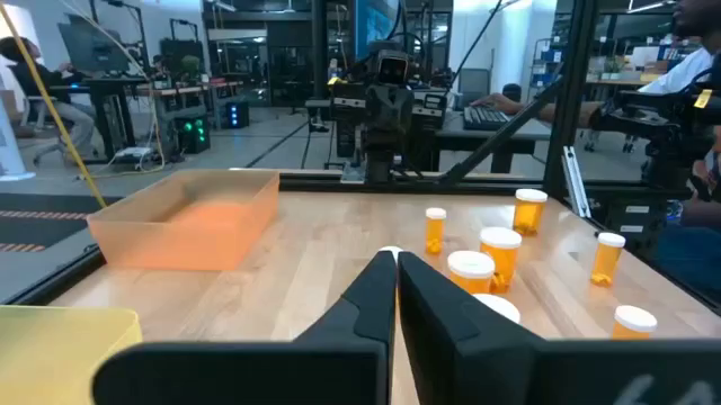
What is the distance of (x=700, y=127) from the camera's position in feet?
2.238

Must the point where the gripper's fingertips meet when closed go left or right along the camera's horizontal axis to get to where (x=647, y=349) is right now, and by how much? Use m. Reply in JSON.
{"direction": "right", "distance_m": 0.018}

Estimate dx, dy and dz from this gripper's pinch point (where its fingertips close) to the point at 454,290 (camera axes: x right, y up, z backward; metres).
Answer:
(0.010, 0.001, 0.031)

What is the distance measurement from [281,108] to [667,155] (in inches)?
179.26

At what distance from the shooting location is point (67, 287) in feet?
1.357

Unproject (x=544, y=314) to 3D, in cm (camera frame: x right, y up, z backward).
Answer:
(19.2, -11.4, -38.3)

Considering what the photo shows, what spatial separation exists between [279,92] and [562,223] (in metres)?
4.571

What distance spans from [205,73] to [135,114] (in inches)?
36.18

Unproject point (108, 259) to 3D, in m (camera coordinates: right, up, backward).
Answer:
(-0.321, -0.067, -0.456)

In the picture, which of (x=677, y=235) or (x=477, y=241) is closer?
(x=477, y=241)

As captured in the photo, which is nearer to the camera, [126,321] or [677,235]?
[126,321]

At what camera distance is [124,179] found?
11.594 ft

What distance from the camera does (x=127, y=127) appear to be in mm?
3887

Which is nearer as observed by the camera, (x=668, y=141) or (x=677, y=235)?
(x=668, y=141)

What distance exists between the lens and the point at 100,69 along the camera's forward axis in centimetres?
352.8

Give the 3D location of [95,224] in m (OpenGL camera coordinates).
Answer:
(-0.322, -0.022, -0.434)

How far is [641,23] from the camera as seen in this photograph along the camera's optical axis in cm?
402.6

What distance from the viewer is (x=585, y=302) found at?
405 mm

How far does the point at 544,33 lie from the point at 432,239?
370.7cm

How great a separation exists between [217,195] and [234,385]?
68.5 centimetres

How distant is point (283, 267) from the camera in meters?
0.472

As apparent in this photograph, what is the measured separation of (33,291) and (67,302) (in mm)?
31

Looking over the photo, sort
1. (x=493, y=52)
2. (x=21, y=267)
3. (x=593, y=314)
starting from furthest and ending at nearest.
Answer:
(x=493, y=52) → (x=21, y=267) → (x=593, y=314)

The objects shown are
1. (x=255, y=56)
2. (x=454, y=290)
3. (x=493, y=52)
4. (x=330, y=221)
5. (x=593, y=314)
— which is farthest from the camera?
(x=255, y=56)

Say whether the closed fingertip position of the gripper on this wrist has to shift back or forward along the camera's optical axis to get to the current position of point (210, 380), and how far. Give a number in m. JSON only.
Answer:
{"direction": "back", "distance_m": 0.073}

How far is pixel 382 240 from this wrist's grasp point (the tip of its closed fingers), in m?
0.444

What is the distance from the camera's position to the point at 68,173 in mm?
3855
